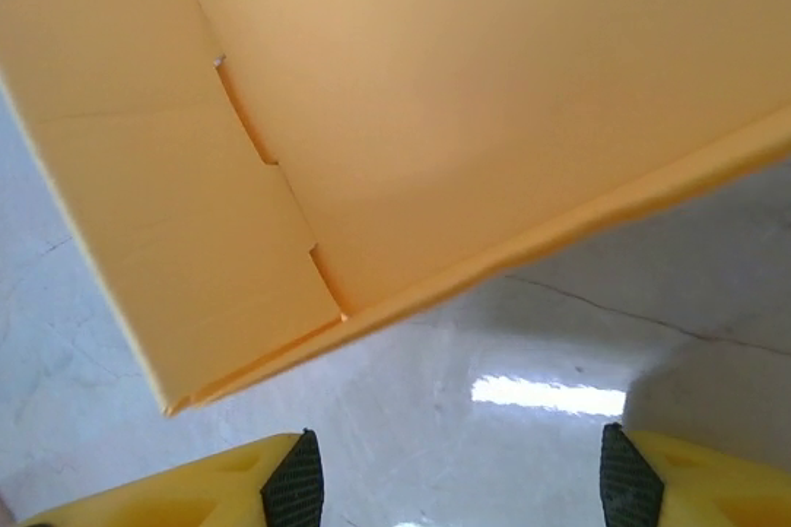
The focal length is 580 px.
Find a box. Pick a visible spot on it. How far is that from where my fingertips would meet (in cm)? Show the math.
Where the fingertips would meet: at (460, 461), depth ≈ 9.3 cm
Box: at (307, 113), depth ≈ 11.7 cm
Forward = object depth − fingertip depth = 11.7 − 9.3 = 2.4 cm
Right of the fingertips ≈ -3.1 cm
Down from the fingertips ≈ -6.2 cm
Distance = √(forward² + right² + down²) = √(2.4² + (-3.1)² + (-6.2)²) = 7.3 cm
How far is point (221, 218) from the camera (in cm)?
11.2
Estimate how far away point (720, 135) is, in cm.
7.6
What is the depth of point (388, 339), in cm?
12.2
